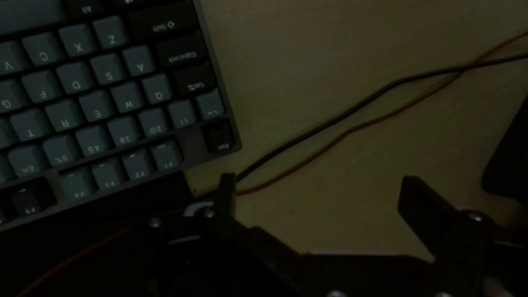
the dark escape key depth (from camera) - 213 mm
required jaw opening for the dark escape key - 19 mm
